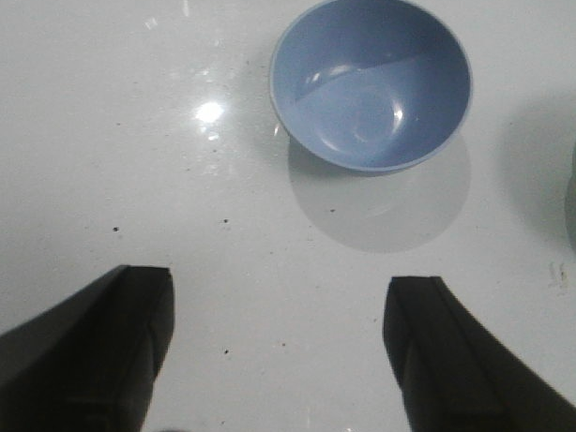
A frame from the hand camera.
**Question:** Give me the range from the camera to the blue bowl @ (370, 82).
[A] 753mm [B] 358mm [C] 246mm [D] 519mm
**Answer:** B

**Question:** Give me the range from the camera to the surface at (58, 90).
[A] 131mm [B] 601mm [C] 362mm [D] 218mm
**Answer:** C

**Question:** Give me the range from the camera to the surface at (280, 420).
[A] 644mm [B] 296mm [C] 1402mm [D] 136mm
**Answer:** B

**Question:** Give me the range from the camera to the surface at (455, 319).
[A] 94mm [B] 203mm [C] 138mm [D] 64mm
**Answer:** A

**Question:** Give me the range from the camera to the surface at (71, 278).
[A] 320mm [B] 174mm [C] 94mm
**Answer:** A

